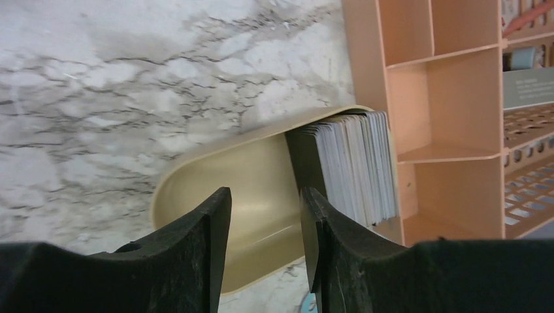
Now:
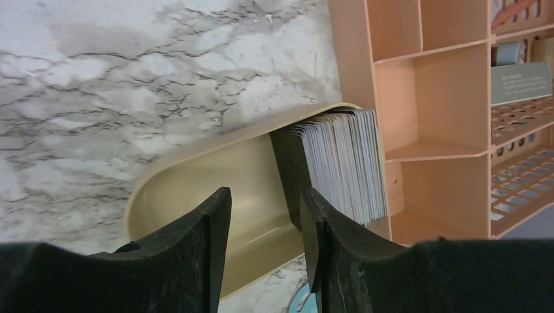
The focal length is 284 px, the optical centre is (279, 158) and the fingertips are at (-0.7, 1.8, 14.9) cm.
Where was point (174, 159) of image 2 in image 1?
[194, 156]
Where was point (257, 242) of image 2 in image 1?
[271, 239]
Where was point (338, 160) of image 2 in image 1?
[351, 160]
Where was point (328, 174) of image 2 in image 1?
[340, 173]
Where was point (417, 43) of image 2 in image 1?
[429, 48]
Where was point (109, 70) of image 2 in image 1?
[139, 74]
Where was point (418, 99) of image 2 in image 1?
[431, 103]
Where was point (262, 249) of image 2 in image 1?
[275, 246]
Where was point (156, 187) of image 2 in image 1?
[178, 182]
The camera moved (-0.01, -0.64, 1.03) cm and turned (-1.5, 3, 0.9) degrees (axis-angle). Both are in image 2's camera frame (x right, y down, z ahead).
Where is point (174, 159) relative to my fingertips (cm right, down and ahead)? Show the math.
Match in image 1: (194, 156)
Lens distortion: small
Corrected for the turn = (194, 156) rotated by (1.5, -3, -0.9) degrees = (177, 150)
Shift in y = 150 - 159 = -9 px, too small to triangulate
Estimated depth ~ 16.9 cm
Right of the camera = (x - centre x) * depth / focal length = (174 - 279) * 16.9 / 284 = -6.2 cm
Down from the camera = (y - centre y) * depth / focal length = (159 - 158) * 16.9 / 284 = 0.1 cm
From the fingertips = (right, down, depth) - fingertips = (-6.2, 0.1, 16.9) - (-0.7, 1.8, 14.9) = (-5.5, -1.7, 2.0) cm
Is that point where the fingertips would close? no
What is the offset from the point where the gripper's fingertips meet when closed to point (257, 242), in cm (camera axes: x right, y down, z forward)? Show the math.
Match in image 1: (271, 239)
Lens distortion: small
Corrected for the turn = (271, 239) rotated by (1.5, -3, -0.9) degrees = (257, 231)
Shift in y = 231 - 242 = -11 px
Pixels from centre = 231 - 158 = 73 px
Depth = (focal length * move down - pixels from centre * move ahead) / shift = (284 * (-0.64) - 73 * 1.03) / (-11) = (-181.76 - 75.19) / (-11) = -256.95 / (-11) = 23.4 cm
Right of the camera = (x - centre x) * depth / focal length = (257 - 279) * 23.4 / 284 = -1.8 cm
Down from the camera = (y - centre y) * depth / focal length = (242 - 158) * 23.4 / 284 = 6.9 cm
From the fingertips = (right, down, depth) - fingertips = (-1.8, 6.9, 23.4) - (-0.7, 1.8, 14.9) = (-1.1, 5.1, 8.5) cm
Is that point where the fingertips would close? no
